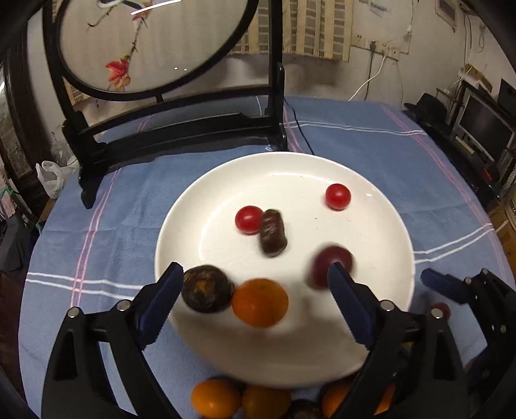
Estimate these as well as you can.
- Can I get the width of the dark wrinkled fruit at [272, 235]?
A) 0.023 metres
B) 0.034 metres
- A)
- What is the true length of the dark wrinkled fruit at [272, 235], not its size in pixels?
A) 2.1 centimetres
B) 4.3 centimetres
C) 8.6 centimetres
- B)
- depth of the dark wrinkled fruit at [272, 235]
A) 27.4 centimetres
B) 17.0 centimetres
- B)
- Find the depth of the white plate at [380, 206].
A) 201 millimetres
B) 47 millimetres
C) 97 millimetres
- A)
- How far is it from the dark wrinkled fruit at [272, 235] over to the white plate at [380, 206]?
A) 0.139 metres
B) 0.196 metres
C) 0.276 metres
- A)
